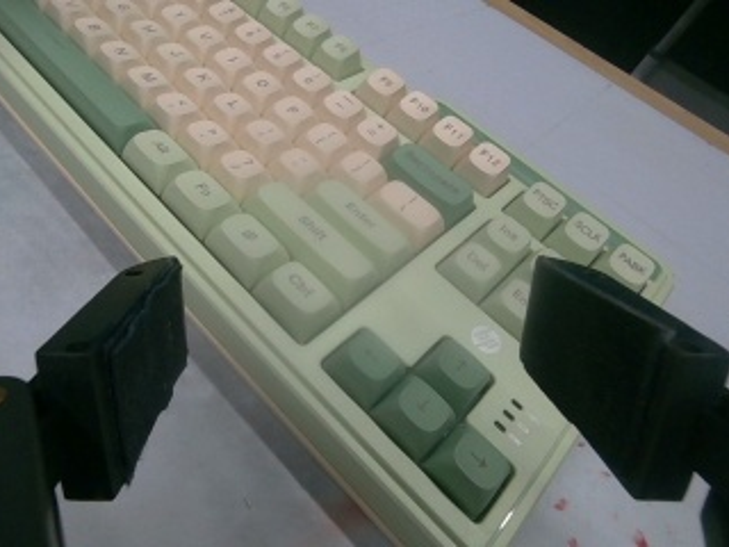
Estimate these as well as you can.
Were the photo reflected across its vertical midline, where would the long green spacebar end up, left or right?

right

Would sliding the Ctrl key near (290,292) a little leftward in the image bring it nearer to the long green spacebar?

yes

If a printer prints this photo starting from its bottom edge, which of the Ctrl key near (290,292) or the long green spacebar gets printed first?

the Ctrl key

